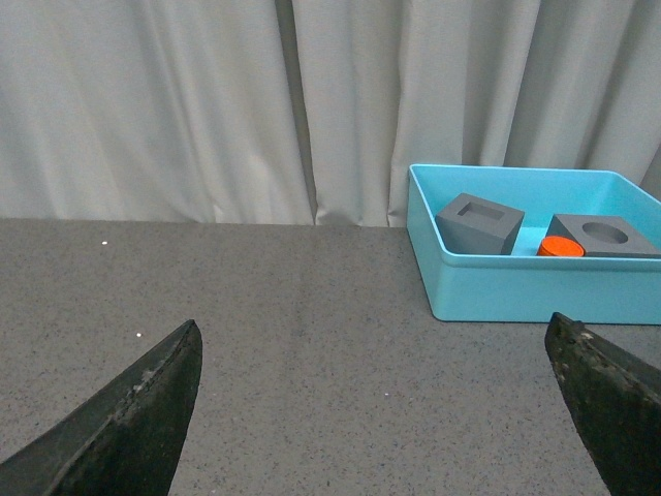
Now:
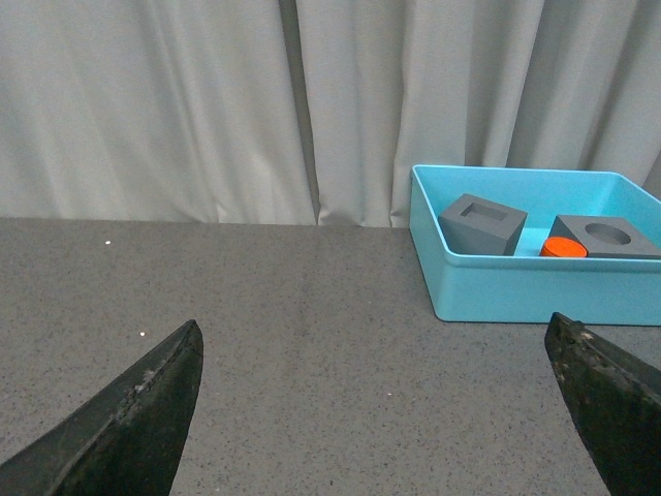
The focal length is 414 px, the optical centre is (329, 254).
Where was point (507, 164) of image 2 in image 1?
[504, 163]
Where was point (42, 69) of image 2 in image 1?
[38, 69]
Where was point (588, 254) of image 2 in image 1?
[585, 253]
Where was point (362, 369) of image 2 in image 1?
[359, 369]
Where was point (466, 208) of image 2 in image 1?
[463, 207]
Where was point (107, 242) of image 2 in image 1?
[104, 242]
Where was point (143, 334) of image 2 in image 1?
[139, 335]
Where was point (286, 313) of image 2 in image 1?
[283, 313]
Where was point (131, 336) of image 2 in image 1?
[128, 337]
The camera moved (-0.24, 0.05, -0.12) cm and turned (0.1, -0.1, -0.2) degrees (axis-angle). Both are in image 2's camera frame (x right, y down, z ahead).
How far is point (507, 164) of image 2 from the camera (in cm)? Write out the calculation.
Same point in image 1: (504, 163)
Lens distortion: small
With the camera's turn undone = (504, 163) rotated by (-0.1, 0.1, 0.2) degrees = (505, 164)
Disparity in x = 505 - 507 = -2 px, too small to triangulate
Depth by eye ≈ 65.5 cm
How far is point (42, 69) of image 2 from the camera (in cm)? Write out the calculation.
Same point in image 1: (38, 69)
Lens distortion: small
With the camera's turn undone = (38, 69) rotated by (-0.1, 0.1, 0.2) degrees = (40, 69)
Disparity in x = 40 - 42 = -2 px, too small to triangulate
Depth by eye ≈ 53.9 cm
